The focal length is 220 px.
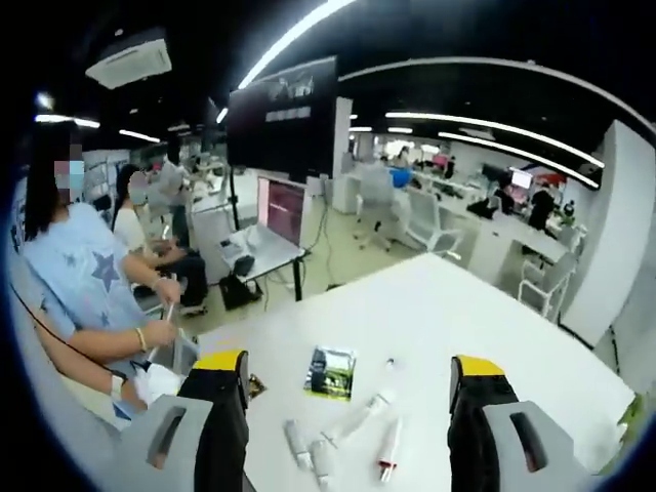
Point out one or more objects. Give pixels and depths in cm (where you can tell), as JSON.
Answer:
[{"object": "red-capped tube", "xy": [388, 448]}, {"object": "clear tube", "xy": [361, 415]}, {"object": "sachet", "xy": [330, 371], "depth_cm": 49.7}, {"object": "seated person", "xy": [82, 297]}]

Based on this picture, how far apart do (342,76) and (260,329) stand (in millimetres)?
4007

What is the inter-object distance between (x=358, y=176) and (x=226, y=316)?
112.50 inches

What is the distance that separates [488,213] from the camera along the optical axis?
2.039 metres

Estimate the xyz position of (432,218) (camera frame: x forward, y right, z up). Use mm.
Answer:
(1806, 811, 337)

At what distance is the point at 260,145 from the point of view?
25.41 inches

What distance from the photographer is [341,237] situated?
9.817ft

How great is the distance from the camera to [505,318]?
2.225 feet

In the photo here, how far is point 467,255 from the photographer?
2.224m

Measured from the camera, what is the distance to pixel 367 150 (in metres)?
4.947

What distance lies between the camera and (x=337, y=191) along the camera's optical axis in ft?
12.432

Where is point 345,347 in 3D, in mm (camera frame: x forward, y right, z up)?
(573, 13, -257)

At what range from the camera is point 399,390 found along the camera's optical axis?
1.491ft

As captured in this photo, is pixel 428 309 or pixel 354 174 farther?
pixel 354 174

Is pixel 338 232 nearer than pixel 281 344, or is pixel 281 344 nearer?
pixel 281 344

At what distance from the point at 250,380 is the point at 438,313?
2.122 ft

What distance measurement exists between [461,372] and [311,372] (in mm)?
492

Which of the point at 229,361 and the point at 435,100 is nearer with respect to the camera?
the point at 229,361
